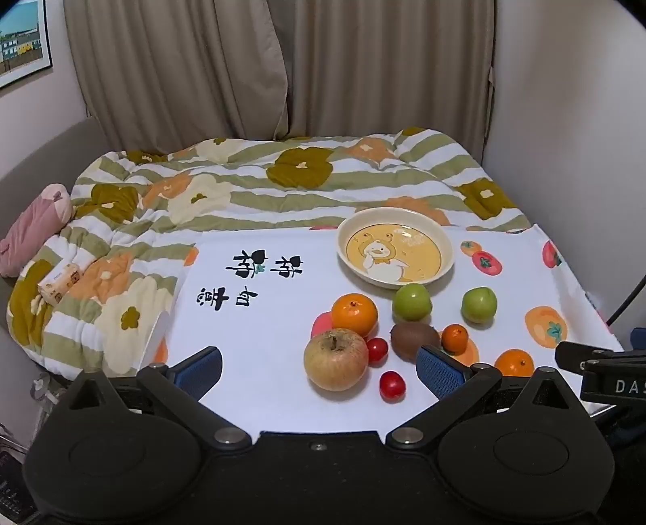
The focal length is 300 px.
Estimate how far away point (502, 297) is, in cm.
42.3
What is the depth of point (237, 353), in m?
0.38
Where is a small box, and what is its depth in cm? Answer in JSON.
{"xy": [66, 274], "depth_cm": 68.5}
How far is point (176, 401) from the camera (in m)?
0.07
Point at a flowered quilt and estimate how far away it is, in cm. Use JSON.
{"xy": [144, 208], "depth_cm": 100.1}
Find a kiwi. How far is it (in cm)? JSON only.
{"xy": [409, 336], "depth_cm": 35.3}
